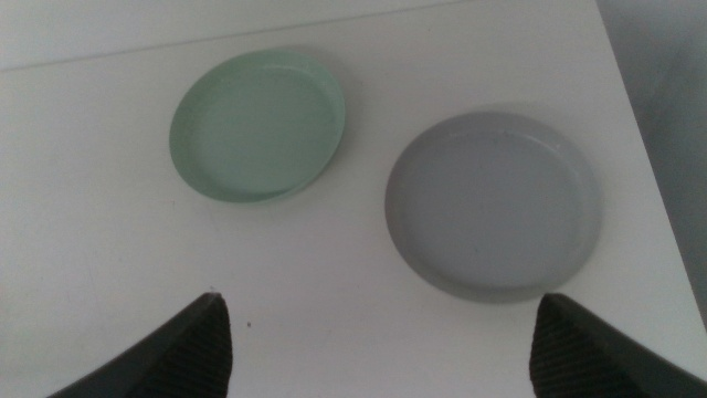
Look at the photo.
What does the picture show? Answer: Two round plates, one green and one grey, lie on a white surface, with two dark gripper fingers at the bottom edge.
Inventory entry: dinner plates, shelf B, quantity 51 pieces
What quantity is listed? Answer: The listed quantity is 51 pieces.
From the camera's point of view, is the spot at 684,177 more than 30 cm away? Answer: Yes
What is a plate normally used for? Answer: It is used for serving or holding food.
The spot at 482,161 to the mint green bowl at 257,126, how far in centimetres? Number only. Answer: 24.2
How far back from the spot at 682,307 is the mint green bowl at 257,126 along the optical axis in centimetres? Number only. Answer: 14.8
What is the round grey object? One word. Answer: Plate
